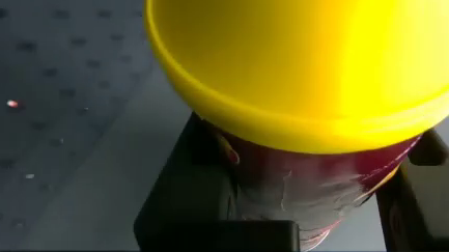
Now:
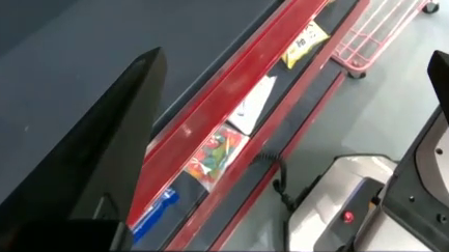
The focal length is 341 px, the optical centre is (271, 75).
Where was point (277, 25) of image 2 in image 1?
out of view
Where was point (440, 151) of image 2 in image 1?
out of view
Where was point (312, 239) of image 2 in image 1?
out of view
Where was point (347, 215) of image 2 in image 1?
out of view
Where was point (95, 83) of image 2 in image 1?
out of view
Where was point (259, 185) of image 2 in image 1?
out of view
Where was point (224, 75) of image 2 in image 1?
out of view
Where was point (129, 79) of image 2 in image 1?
on the gripper
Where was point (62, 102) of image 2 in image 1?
out of view
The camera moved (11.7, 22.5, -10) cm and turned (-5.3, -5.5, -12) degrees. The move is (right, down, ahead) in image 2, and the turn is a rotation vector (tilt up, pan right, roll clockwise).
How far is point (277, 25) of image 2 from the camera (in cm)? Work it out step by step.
Match in image 1: out of view, so can't triangulate
Estimated depth ≈ 32.3 cm
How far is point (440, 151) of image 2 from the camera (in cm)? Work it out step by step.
Match in image 1: out of view, so can't triangulate
Estimated depth ≈ 38.4 cm
